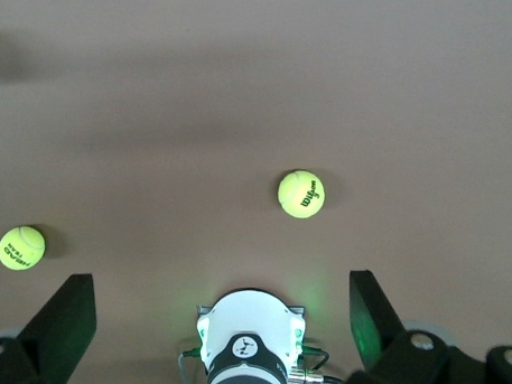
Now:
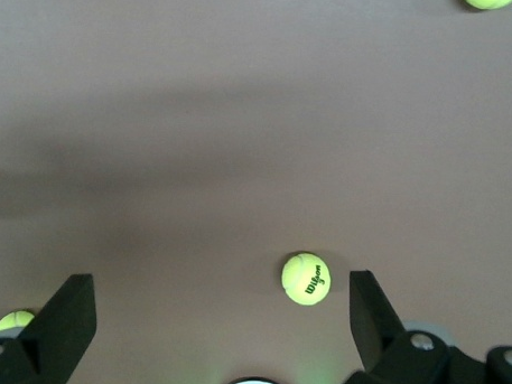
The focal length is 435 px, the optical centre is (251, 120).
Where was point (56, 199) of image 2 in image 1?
[56, 118]
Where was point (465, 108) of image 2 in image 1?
[462, 29]
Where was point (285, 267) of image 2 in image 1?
[281, 183]
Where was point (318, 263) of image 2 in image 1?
[314, 179]
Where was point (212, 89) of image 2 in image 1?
[213, 6]
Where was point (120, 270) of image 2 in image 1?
[121, 187]
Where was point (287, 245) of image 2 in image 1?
[283, 164]
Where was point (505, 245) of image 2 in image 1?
[490, 164]
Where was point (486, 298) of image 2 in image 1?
[469, 214]
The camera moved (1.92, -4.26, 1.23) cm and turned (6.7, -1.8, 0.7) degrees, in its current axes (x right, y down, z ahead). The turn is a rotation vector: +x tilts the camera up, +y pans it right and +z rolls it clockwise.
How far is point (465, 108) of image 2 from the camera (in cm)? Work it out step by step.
Match in image 1: (462, 29)
Lens distortion: small
Without the rotation = (462, 29) rotated by (-6.7, 1.8, -0.7) degrees = (474, 77)
Disparity in y = 77 − 108 = -31 px
Pixels from centre = 77 − 120 = -43 px
Depth = (focal length × move down − pixels from centre × move ahead) / disparity = (435 × (-4.26) − (-43) × 1.23) / (-31) = (-1853.1 − (-52.89)) / (-31) = -1800.21 / (-31) = 58.1 cm
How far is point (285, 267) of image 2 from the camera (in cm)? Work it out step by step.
Match in image 1: (281, 183)
Lens distortion: small
Without the rotation = (281, 183) rotated by (-6.7, 1.8, -0.7) degrees = (297, 236)
Disparity in y = 236 − 267 = -31 px
Pixels from centre = 236 − 120 = 116 px
Depth = (focal length × move down − pixels from centre × move ahead) / disparity = (435 × (-4.26) − 116 × 1.23) / (-31) = (-1853.1 − 142.68) / (-31) = -1995.78 / (-31) = 64.4 cm
